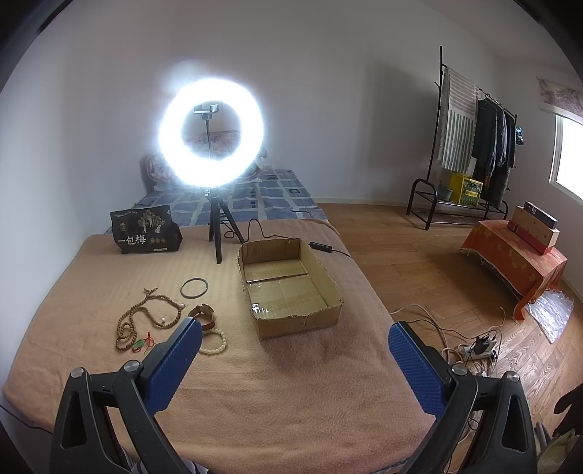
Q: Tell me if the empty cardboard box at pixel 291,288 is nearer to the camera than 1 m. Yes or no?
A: yes
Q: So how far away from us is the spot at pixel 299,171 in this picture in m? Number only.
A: 1.86
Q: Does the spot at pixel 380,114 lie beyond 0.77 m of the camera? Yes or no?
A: yes
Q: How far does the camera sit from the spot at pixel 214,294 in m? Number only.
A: 0.48
